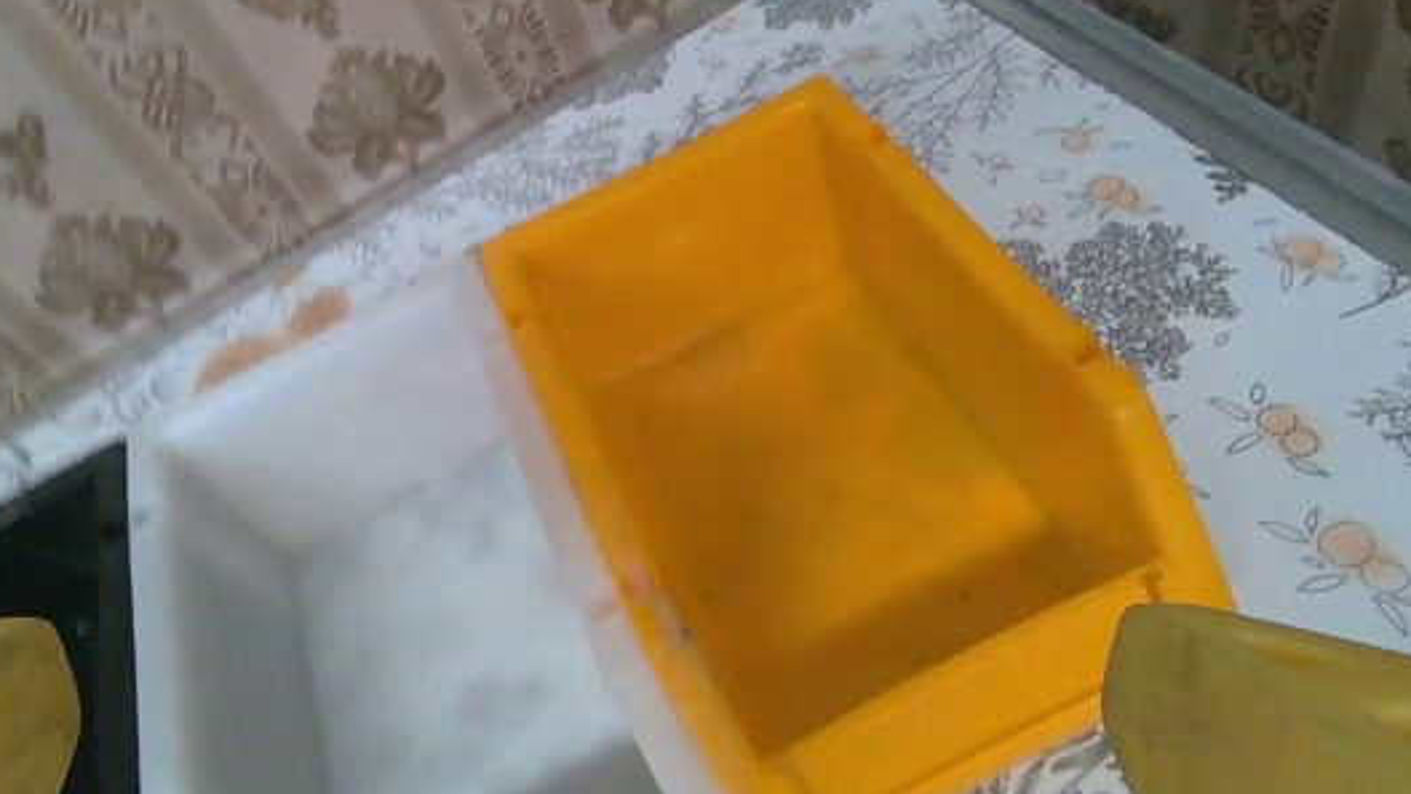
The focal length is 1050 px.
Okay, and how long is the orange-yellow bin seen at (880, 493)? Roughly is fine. Maybe 18cm.
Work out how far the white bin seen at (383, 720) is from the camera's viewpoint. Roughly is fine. I'd estimate 32cm.
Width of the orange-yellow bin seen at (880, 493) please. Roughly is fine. About 12cm, judging by the image.
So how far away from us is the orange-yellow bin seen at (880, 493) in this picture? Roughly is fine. Roughly 31cm from the viewpoint.
